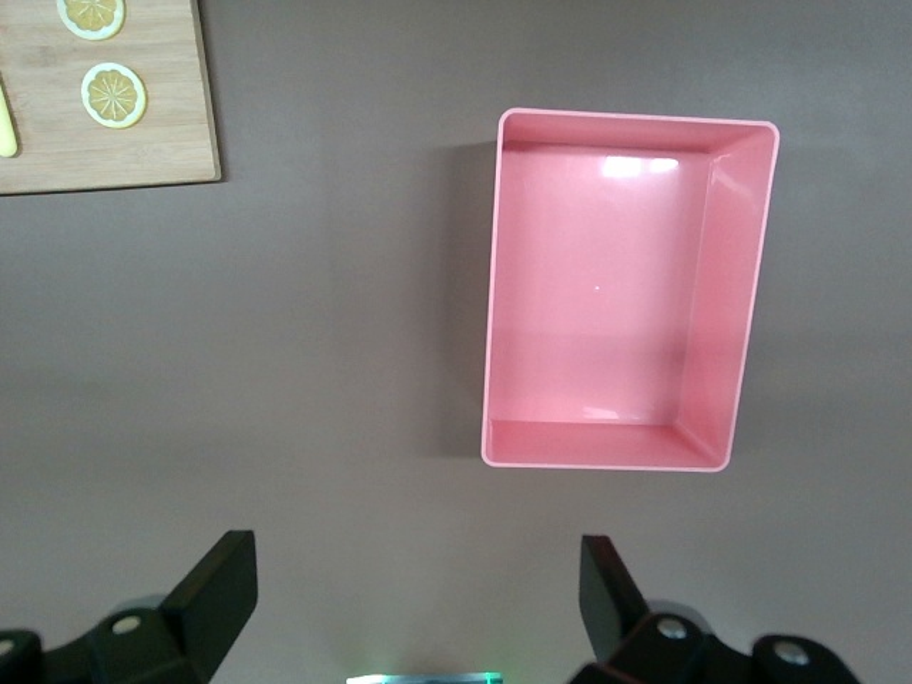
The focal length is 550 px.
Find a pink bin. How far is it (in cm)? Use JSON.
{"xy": [631, 217], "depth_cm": 57.9}
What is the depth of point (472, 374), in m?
0.610
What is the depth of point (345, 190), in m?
0.566
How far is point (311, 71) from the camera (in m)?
0.541
